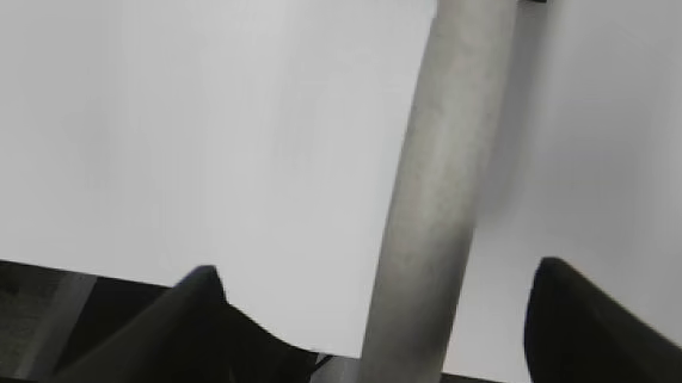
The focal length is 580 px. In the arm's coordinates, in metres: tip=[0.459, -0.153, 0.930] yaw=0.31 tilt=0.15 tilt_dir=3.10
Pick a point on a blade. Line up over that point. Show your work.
Blade: pixel (436, 186)
Going straight down, the gripper lands at: (379, 304)
Error right in the picture: about 0.011 m
Error up in the picture: about 0.027 m
Picture right, in the arm's axes = (cos(yaw), sin(yaw)) = (cos(0.31), sin(0.31)) = (0.952, 0.305)
Picture up, in the arm's axes = (-sin(yaw), cos(yaw)) = (-0.305, 0.952)
Move = error right * picture right + error up * picture up = 0.011 * (0.952, 0.305) + 0.027 * (-0.305, 0.952) = (0.002, 0.029) m
New position = tip + move = (0.459, -0.153) + (0.002, 0.029) = (0.461, -0.124) m
Length of the move = sqrt(0.002^2 + 0.029^2) = 0.029 m
Lined up to begin with (within 0.02 m)? 0.029 >= 0.02, so no
